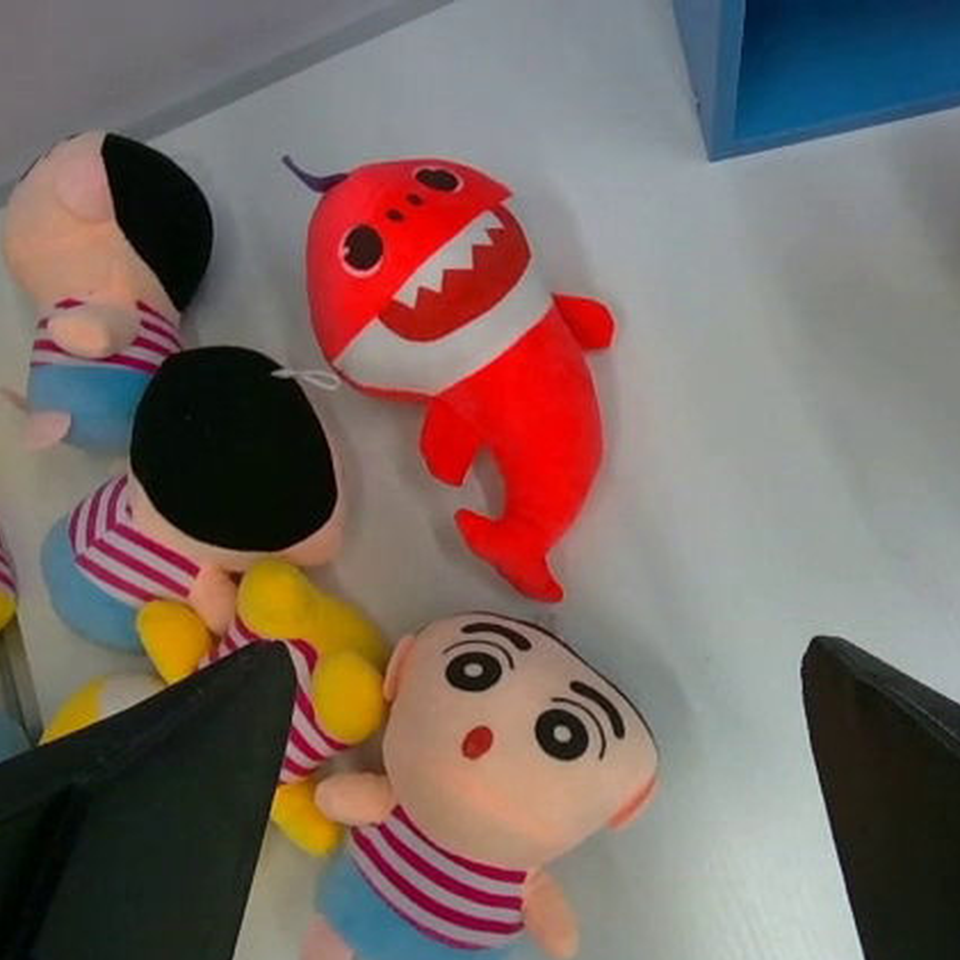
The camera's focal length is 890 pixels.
Q: In pixel coordinates with the origin at the top-left and y increasing downward, which has the larger y value: the red shark @ (x=461, y=320) or the face-up boy doll @ (x=507, y=799)?
A: the face-up boy doll
Q: With y measured upward from the image's bottom edge, is the y of the face-up boy doll @ (x=507, y=799) less than the y of the red shark @ (x=461, y=320)?
A: yes
